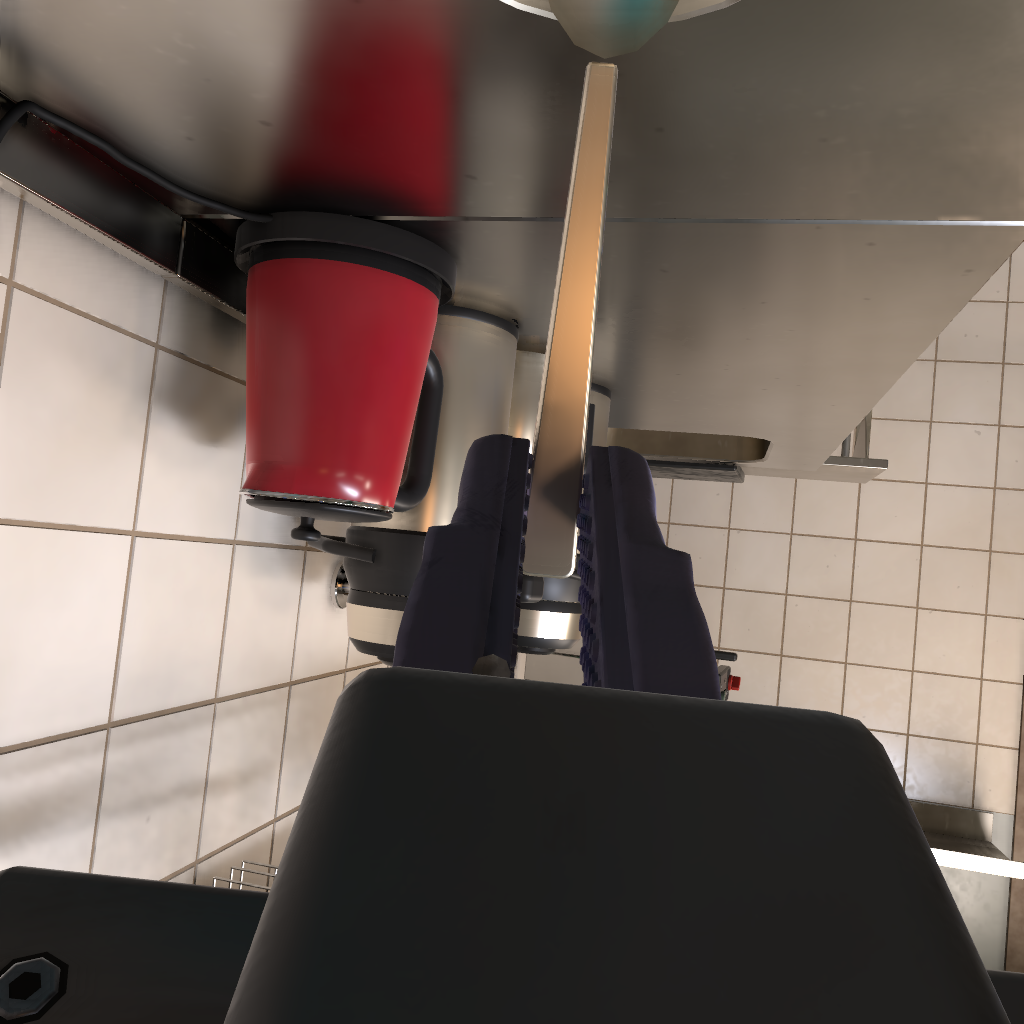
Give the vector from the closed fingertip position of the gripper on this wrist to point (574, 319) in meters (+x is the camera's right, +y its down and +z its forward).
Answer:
(0.003, -0.029, -0.008)

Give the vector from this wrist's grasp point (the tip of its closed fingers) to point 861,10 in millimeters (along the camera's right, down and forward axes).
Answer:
(138, -203, 199)

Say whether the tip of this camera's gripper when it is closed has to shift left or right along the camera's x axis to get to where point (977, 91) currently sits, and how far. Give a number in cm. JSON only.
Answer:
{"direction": "right", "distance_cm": 21.2}

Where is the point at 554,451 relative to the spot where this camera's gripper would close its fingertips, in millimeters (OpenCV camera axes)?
(0, -5, -2)

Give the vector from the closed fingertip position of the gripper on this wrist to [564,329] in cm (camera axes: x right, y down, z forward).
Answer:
(0.1, -2.7, -0.8)

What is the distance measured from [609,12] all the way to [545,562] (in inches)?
3.82

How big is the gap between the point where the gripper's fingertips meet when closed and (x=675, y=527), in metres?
2.125

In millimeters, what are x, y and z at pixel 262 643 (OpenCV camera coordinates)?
(-258, 136, 909)

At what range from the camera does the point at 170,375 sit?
72.3 cm

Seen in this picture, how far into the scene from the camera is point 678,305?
0.784m

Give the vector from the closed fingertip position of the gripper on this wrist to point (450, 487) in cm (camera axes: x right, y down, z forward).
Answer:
(-6.8, -1.8, 68.2)

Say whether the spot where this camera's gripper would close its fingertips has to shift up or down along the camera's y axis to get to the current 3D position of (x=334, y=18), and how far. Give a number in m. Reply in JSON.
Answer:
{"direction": "up", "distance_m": 0.224}

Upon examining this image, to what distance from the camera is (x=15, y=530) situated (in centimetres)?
57.7

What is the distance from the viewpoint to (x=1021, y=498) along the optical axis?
207.9 cm

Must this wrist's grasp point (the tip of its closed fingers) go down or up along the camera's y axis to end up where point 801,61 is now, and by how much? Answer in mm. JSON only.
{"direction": "up", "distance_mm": 202}

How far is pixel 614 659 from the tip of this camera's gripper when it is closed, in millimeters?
67

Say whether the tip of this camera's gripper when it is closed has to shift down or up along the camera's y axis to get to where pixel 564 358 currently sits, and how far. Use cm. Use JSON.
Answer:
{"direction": "up", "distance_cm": 2.2}

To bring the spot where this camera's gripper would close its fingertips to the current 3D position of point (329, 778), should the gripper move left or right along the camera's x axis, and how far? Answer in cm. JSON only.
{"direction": "left", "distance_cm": 1.7}
